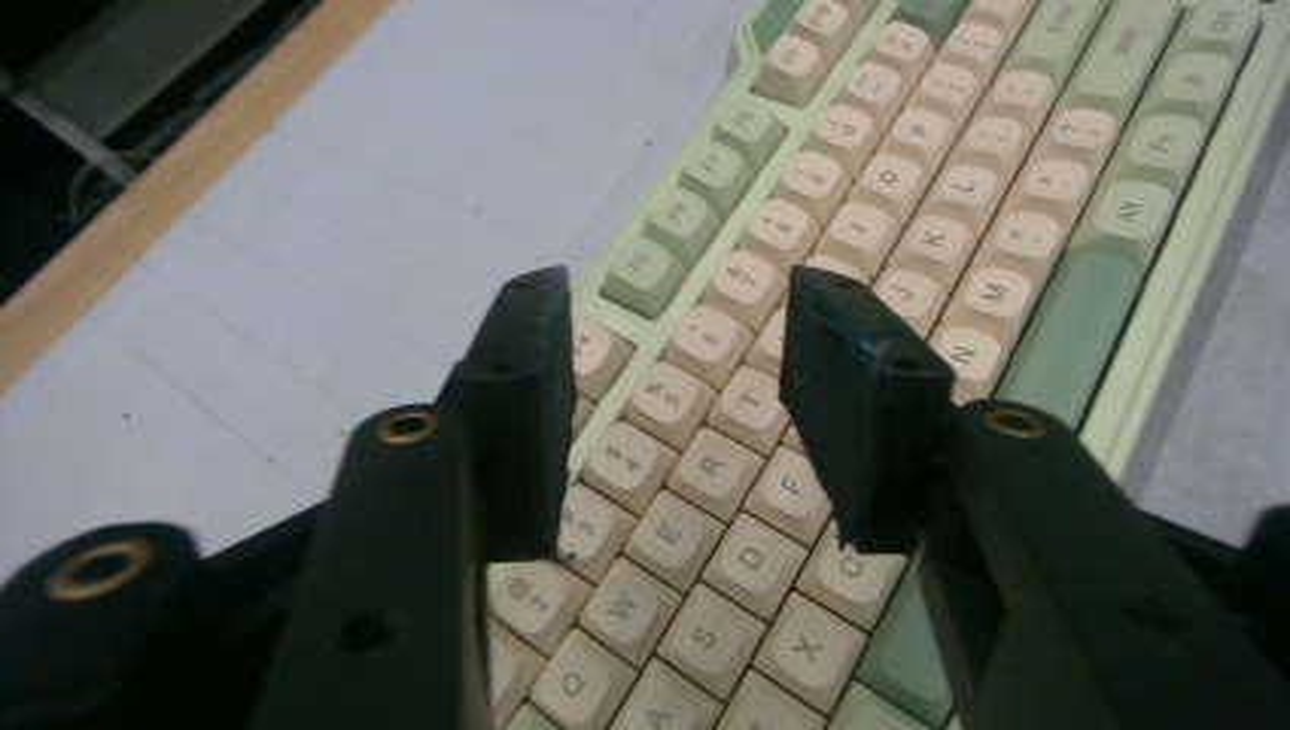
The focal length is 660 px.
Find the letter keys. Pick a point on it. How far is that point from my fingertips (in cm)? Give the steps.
Where the fingertips would meet: pixel (674, 337), depth ≈ 10.8 cm
Letter keys: pixel (670, 533), depth ≈ 15.1 cm
Forward = object depth - fingertip depth = 15.1 - 10.8 = 4.3 cm
Right of the fingertips ≈ 0.1 cm
Down from the fingertips ≈ 4.3 cm
Total distance = √(forward² + right² + down²) = √(4.3² + 0.1² + 4.3²) = 6.1 cm
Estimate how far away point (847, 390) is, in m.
0.086
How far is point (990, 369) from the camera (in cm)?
15.0
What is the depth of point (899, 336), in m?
0.084
